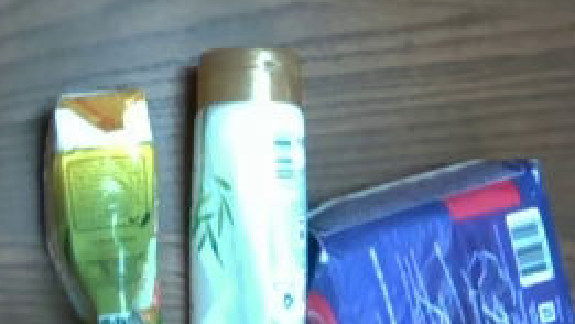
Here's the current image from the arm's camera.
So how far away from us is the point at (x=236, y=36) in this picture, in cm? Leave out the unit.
36.4

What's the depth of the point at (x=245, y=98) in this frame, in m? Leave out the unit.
0.314

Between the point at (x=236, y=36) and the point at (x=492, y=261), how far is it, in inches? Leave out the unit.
6.2

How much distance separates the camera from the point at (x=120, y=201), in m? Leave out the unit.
0.282

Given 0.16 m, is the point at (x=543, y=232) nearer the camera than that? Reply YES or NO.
NO.

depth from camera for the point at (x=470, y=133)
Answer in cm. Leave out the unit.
41.0

